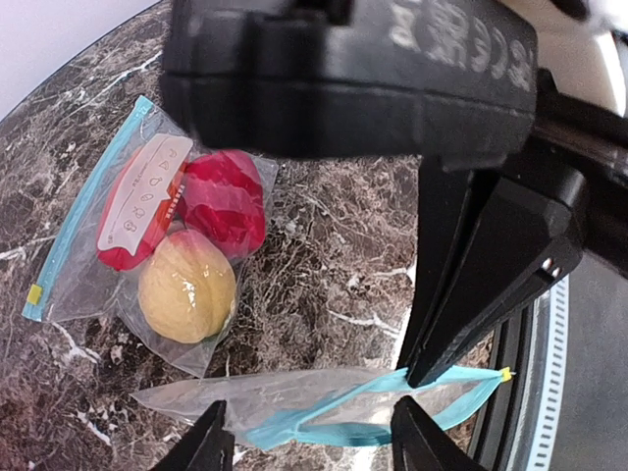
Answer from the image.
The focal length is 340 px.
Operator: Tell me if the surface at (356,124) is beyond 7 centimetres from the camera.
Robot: no
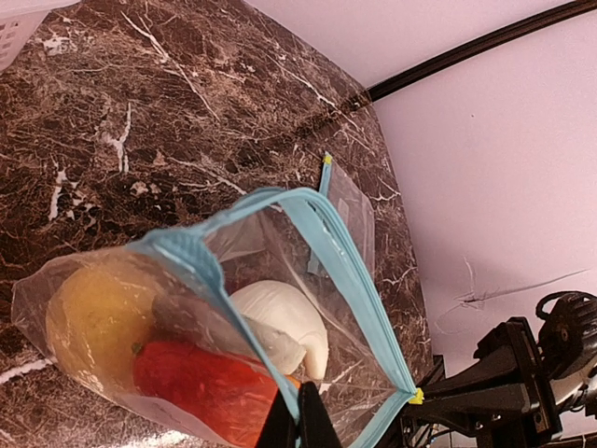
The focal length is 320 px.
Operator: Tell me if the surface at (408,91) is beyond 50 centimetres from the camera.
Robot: yes
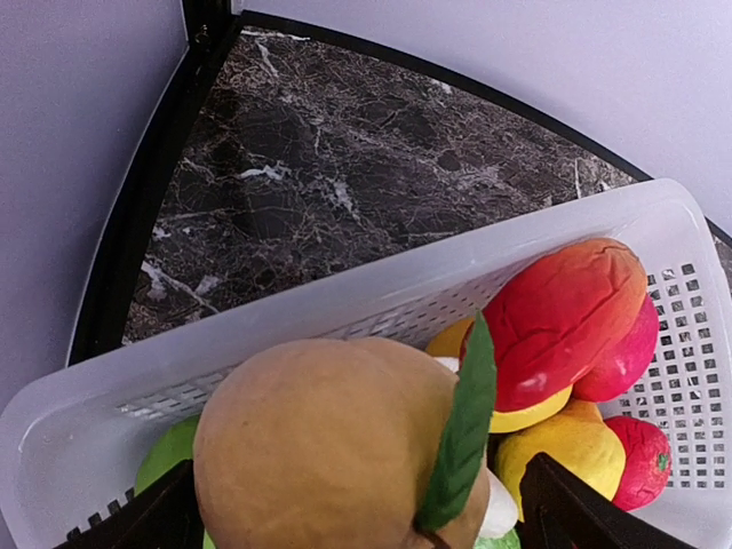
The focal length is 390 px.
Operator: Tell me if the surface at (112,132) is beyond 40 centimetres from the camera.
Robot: no
